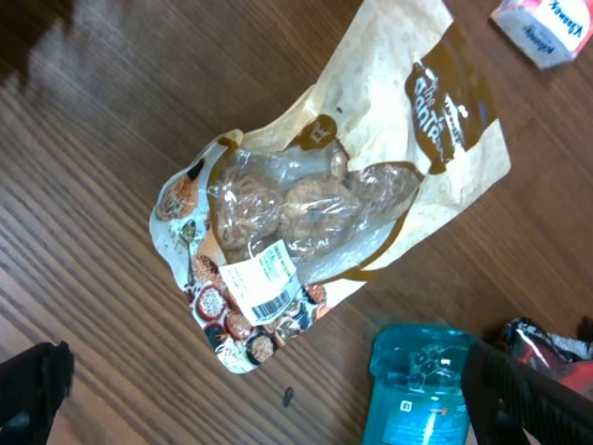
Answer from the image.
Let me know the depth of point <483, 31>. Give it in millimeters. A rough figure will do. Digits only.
273

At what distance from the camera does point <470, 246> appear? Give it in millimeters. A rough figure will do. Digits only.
288

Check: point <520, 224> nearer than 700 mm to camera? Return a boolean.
True

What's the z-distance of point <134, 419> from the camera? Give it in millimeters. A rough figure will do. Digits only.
234

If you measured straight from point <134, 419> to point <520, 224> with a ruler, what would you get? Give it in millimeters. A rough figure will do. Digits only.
290

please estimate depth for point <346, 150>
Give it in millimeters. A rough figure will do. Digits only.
218

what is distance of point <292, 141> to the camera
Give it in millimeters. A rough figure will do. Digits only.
228

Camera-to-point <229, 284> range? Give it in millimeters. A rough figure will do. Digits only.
219

